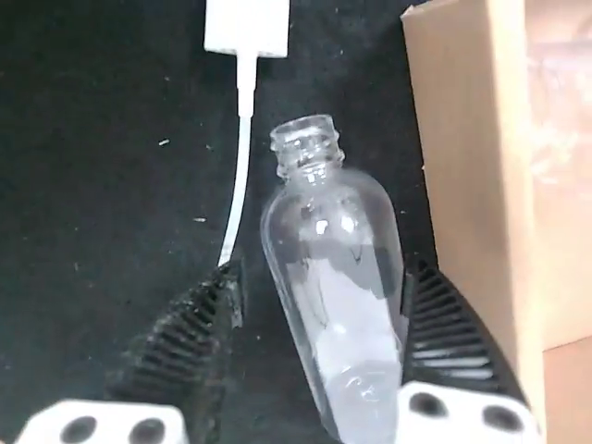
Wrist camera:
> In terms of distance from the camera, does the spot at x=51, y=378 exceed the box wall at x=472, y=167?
yes
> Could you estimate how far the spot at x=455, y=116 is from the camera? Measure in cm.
11.5
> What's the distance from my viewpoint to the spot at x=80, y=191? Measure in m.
0.138
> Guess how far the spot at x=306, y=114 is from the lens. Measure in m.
0.138
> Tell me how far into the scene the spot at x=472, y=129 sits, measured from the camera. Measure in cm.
10.8
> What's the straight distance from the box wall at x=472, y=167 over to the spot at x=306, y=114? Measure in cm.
5.4
